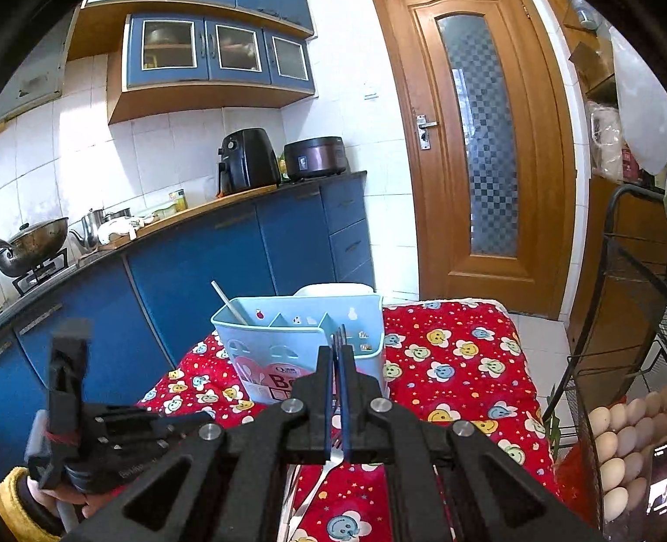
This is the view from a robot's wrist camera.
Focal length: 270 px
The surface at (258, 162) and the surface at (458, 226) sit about one hundred centimetres from each other.
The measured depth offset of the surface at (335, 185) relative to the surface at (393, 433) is one hundred eighteen centimetres.
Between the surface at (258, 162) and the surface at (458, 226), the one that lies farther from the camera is the surface at (458, 226).
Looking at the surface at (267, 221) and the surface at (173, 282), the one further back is the surface at (267, 221).
